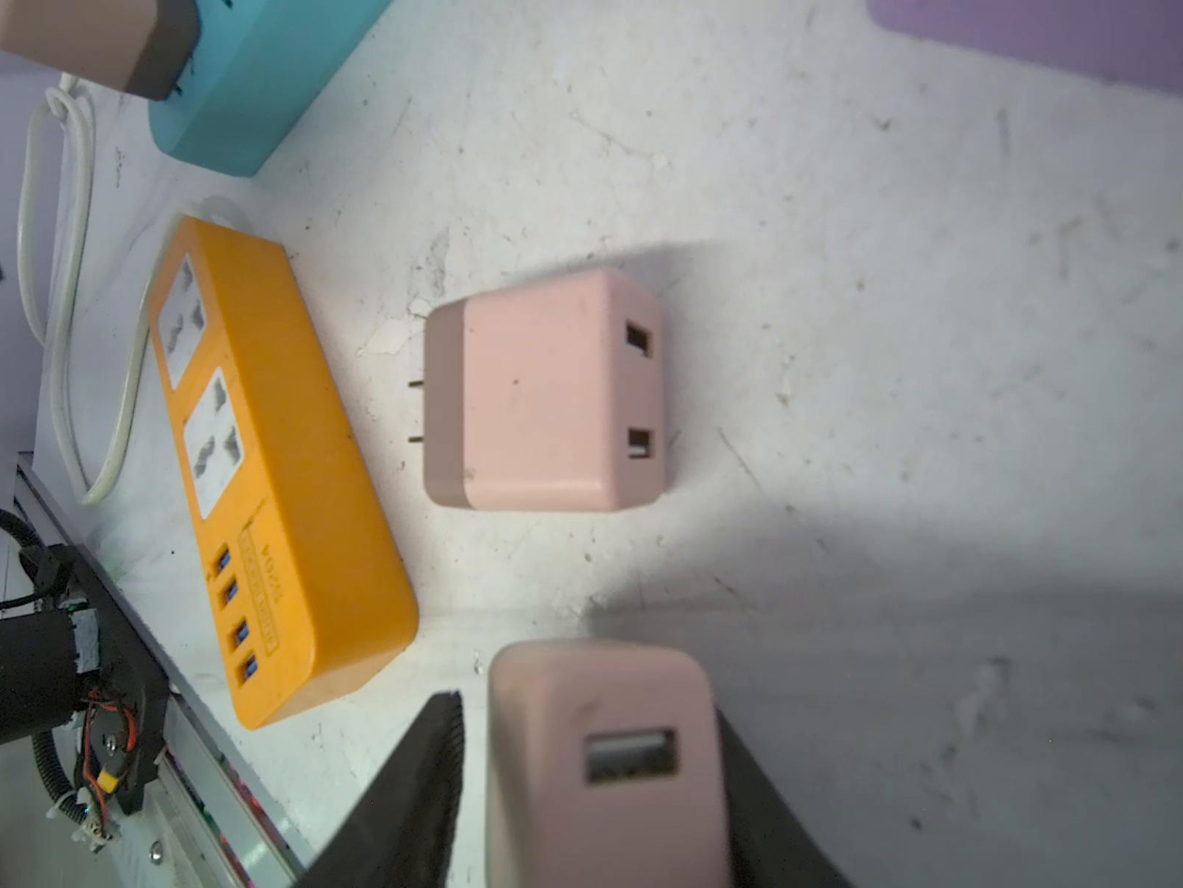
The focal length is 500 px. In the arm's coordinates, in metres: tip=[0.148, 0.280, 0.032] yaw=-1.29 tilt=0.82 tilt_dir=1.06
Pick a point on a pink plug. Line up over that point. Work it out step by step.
Pink plug: at (605, 769)
Where the gripper would land: (558, 714)
Offset right in the image ≈ 0.024 m
Offset up in the image ≈ 0.008 m, ignoring height (the point only appears below the landing spot because of the viewpoint)
Image right, in the arm's axes = (cos(yaw), sin(yaw)) = (cos(-1.29), sin(-1.29)) = (0.277, -0.961)
Image up, in the arm's axes = (-sin(yaw), cos(yaw)) = (0.961, 0.277)
Move = offset right · image right + offset up · image up = 0.024 · (0.277, -0.961) + 0.008 · (0.961, 0.277) = (0.014, -0.021) m
Target = tip + move = (0.148, 0.280) + (0.014, -0.021) = (0.162, 0.259) m
Distance to move = √(0.014² + (-0.021)²) = 0.025 m
Lined up to begin with (within 0.02 m)? 0.025 ≥ 0.02, so no
